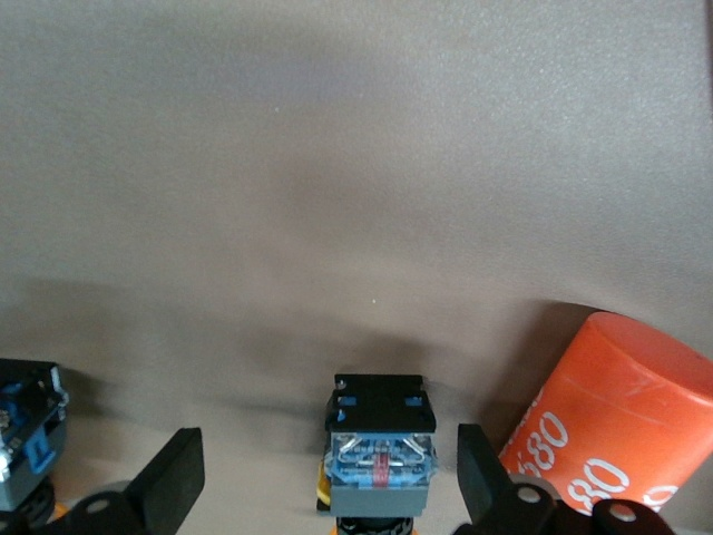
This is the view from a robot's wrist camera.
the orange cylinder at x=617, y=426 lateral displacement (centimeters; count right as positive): +8.4
